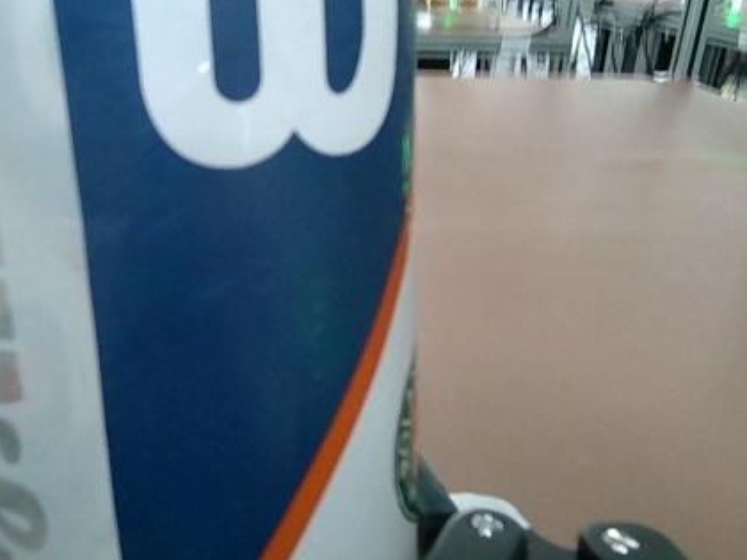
Q: Based on the wrist camera image, which vertical direction must the end effector shift to point directly at the blue-and-white can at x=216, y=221?
a. up b. down
a
